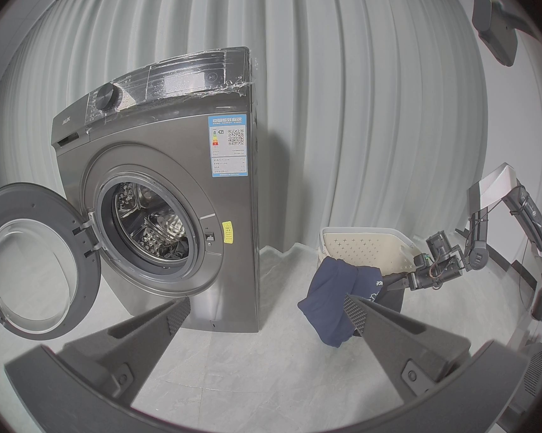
[request] depth from camera for the washing machine located at column 233, row 271
(a) 166.7 cm
(b) 81.1 cm
(c) 39.4 cm
[reply] c
[request] Is the gap between the camera and the point at column 278, row 346 smaller than 30 cm?
(a) Yes
(b) No
[reply] b
[request] Distance, the washing machine located at column 233, row 271 to the point at column 198, row 183?
(a) 11.0 cm
(b) 2.6 cm
(c) 22.9 cm
(d) 5.3 cm
[reply] c
[request] How far is the point at column 167, row 281 from where the picture was taken?
(a) 41.3 cm
(b) 23.3 cm
[reply] a
[request] How far does the point at column 394, row 253 lie from the point of view of this shot?
(a) 61.1 cm
(b) 37.9 cm
(c) 23.5 cm
[reply] a
[request] Which one is closer to the lens, the point at column 345, row 118 or the point at column 198, row 183, in this image?
(a) the point at column 345, row 118
(b) the point at column 198, row 183
[reply] b
[request] If I'm looking through this camera, how far away is the point at column 341, row 254?
(a) 68.2 cm
(b) 16.1 cm
(c) 7.8 cm
(d) 33.1 cm
[reply] a
[request] Depth reading at the point at column 216, row 119?
(a) 35.8 cm
(b) 24.5 cm
[reply] b
